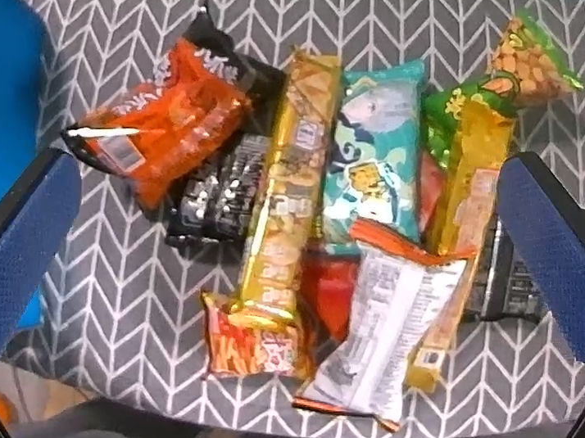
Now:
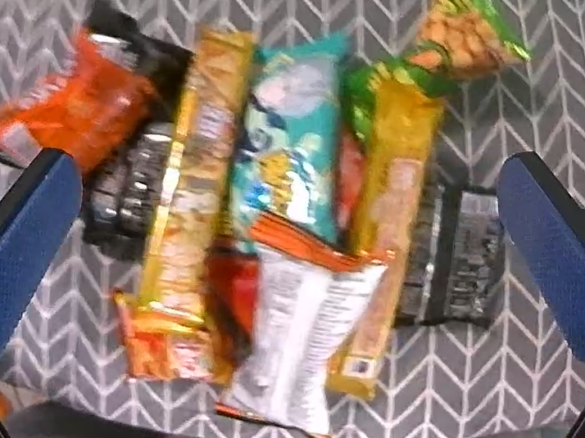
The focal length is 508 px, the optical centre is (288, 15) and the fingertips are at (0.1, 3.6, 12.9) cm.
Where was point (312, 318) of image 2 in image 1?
[408, 307]
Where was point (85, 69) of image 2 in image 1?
[184, 81]
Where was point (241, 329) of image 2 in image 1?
[322, 325]
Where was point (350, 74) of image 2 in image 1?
[426, 98]
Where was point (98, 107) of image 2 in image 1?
[199, 117]
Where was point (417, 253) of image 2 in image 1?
[484, 255]
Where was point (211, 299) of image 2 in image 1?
[300, 297]
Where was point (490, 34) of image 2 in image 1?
[550, 67]
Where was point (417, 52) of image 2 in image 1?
[491, 80]
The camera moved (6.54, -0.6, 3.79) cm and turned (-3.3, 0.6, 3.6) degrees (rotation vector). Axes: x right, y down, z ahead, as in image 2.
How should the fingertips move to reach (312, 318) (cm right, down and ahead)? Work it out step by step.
Match in image 1: (408, 307)
Lens distortion: too large to triangulate
Depth by eye ~ 23.2 cm
Right of the camera ~ 1.3 cm
Down from the camera ~ 16.0 cm
Offset = (right, down, depth) - fingertips = (1.3, 16.0, 23.2) - (0.1, 3.6, 12.9) = (1.2, 12.4, 10.3) cm
Between the fingers? no
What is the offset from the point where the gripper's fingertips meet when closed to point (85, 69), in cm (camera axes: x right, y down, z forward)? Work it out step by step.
Match in image 1: (184, 81)
Lens distortion: too large to triangulate
Depth by eye ~ 33.6 cm
Right of the camera ~ -14.3 cm
Down from the camera ~ 3.9 cm
Offset = (right, down, depth) - fingertips = (-14.3, 3.9, 33.6) - (0.1, 3.6, 12.9) = (-14.4, 0.3, 20.7) cm
Between the fingers? no
